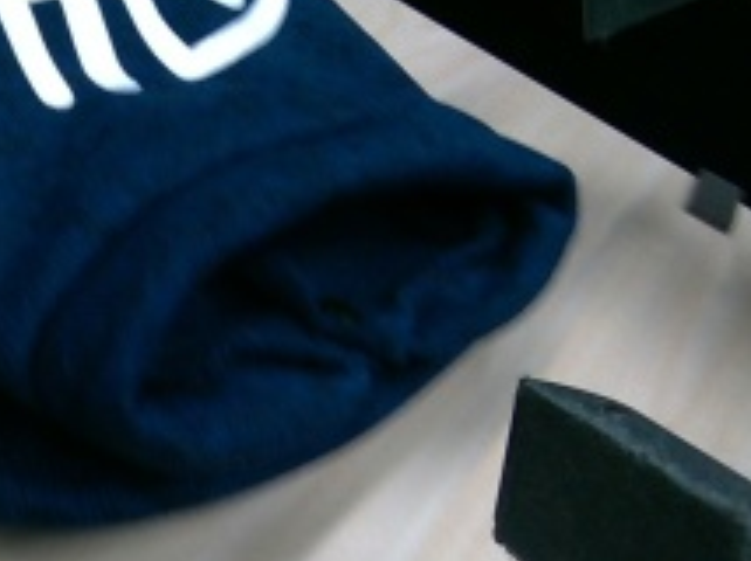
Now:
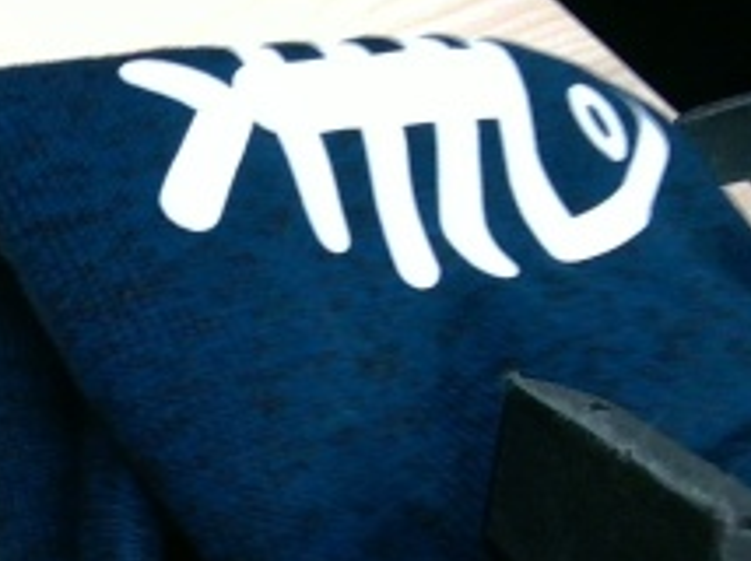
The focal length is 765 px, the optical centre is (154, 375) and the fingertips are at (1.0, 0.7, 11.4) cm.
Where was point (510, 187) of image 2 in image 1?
[137, 35]
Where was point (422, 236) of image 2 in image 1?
[57, 74]
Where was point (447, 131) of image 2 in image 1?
[71, 3]
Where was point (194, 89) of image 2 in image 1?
out of view
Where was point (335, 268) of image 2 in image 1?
out of view
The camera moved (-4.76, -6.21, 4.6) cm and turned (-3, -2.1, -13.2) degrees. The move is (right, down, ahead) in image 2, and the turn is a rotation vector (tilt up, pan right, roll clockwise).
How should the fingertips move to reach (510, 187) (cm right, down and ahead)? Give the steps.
Same point in image 1: (137, 35)
Lens distortion: small
Without the rotation = (137, 35) rotated by (3, 2.1, 13.2) degrees = (250, -6)
Disparity in x = 250 - 510 = -260 px
Pixels from centre = 250 - 154 = 96 px
Depth = (focal length × move right - pixels from centre × move ahead) / disparity = (765 × (-4.76) - 96 × 4.6) / (-260) = (-3641.4 - 441.6) / (-260) = -4083 / (-260) = 15.7 cm
Right of the camera = (x - centre x) × depth / focal length = (510 - 154) × 15.7 / 765 = 7.3 cm
Down from the camera = (y - centre y) × depth / focal length = (187 - 375) × 15.7 / 765 = -3.9 cm
Offset = (right, down, depth) - fingertips = (7.3, -3.9, 15.7) - (1.0, 0.7, 11.4) = (6.3, -4.6, 4.3) cm
Between the fingers? no
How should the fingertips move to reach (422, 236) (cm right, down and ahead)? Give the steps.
Same point in image 1: (57, 74)
Lens distortion: small
Without the rotation = (57, 74) rotated by (3, 2.1, 13.2) degrees = (161, 16)
Disparity in x = 161 - 422 = -261 px
Pixels from centre = 161 - 154 = 7 px
Depth = (focal length × move right - pixels from centre × move ahead) / disparity = (765 × (-4.76) - 7 × 4.6) / (-261) = (-3641.4 - 32.2) / (-261) = -3673.6 / (-261) = 14.1 cm
Right of the camera = (x - centre x) × depth / focal length = (422 - 154) × 14.1 / 765 = 4.9 cm
Down from the camera = (y - centre y) × depth / focal length = (236 - 375) × 14.1 / 765 = -2.6 cm
Offset = (right, down, depth) - fingertips = (4.9, -2.6, 14.1) - (1.0, 0.7, 11.4) = (3.9, -3.3, 2.7) cm
Between the fingers? no
